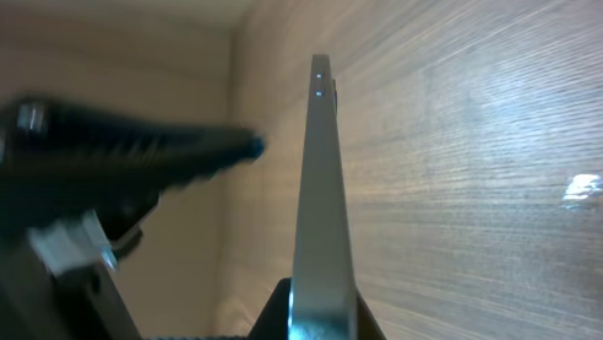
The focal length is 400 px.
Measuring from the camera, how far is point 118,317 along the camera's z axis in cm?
17.5

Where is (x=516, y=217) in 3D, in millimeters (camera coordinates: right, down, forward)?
(123, 27, 222)

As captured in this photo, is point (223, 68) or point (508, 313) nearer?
point (508, 313)

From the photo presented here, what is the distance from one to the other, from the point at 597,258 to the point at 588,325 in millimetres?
32

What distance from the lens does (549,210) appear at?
0.205 metres

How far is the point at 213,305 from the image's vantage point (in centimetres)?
82.0

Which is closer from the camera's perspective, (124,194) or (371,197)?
(124,194)

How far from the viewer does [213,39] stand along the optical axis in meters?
0.843

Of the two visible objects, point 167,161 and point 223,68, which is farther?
point 223,68

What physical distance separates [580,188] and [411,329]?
0.533 ft

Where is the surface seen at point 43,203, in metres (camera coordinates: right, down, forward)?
(-0.062, 0.008, 0.099)

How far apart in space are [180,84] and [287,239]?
461mm

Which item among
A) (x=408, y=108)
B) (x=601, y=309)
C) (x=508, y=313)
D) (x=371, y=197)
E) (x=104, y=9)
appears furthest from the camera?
(x=104, y=9)

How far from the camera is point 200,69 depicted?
83.0cm

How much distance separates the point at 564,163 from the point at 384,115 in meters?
0.164

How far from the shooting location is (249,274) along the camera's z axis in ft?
2.113

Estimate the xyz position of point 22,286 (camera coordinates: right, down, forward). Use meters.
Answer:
(-0.088, 0.037, 0.130)

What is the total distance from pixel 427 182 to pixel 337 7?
245 millimetres

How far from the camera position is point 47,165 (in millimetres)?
100

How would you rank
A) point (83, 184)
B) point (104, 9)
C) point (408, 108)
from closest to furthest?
point (83, 184)
point (408, 108)
point (104, 9)

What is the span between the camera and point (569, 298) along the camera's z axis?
193mm

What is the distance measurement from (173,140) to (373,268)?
0.263m

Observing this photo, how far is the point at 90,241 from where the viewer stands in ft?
0.578
